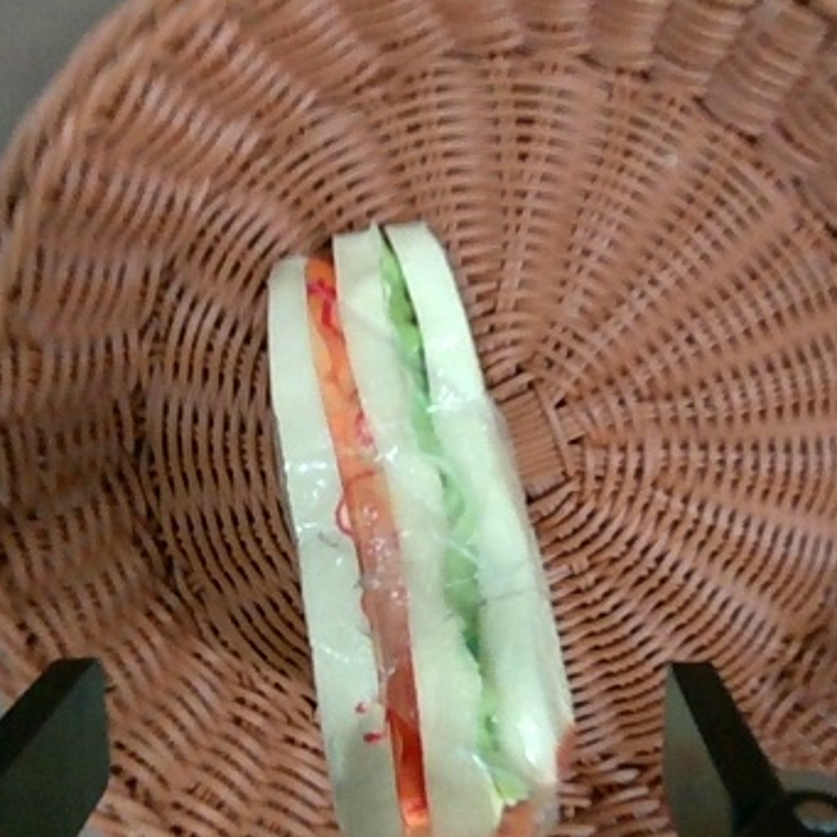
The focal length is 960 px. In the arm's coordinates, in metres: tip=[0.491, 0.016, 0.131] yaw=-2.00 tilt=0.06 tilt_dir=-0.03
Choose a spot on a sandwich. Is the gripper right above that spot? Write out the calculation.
Sandwich: at (411, 555)
Going straight down, the gripper lands at: (410, 592)
Gap right in the image ≈ 0.000 m
Gap up in the image ≈ 0.007 m
Image right, in the arm's axes = (cos(yaw), sin(yaw)) = (cos(-2.00), sin(-2.00)) = (-0.416, -0.909)
Image up, in the arm's axes = (-sin(yaw), cos(yaw)) = (0.909, -0.416)
Move = gap right · image right + gap up · image up = 0.000 · (-0.416, -0.909) + 0.007 · (0.909, -0.416) = (0.006, -0.003) m
Goal = tip + move = (0.491, 0.016) + (0.006, -0.003) = (0.497, 0.013) m
Distance to move = √(0.006² + (-0.003)²) = 0.007 m
Lined up (within 0.02 m)? 0.007 < 0.02, so yes
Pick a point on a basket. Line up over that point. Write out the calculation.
Basket: at (776, 386)
Going straight down, the gripper lands at: (410, 592)
Gap right in the image ≈ 0.101 m
Gap up in the image ≈ 0.034 m
Image right, in the arm's axes = (cos(yaw), sin(yaw)) = (cos(-2.00), sin(-2.00)) = (-0.416, -0.909)
Image up, in the arm's axes = (-sin(yaw), cos(yaw)) = (0.909, -0.416)
Move = gap right · image right + gap up · image up = 0.101 · (-0.416, -0.909) + 0.034 · (0.909, -0.416) = (-0.011, -0.106) m
Goal = tip + move = (0.491, 0.016) + (-0.011, -0.106) = (0.480, -0.090) m
Distance to move = √((-0.011)² + (-0.106)²) = 0.107 m
Already lined up (within 0.02 m)? 0.107 ≥ 0.02, so no
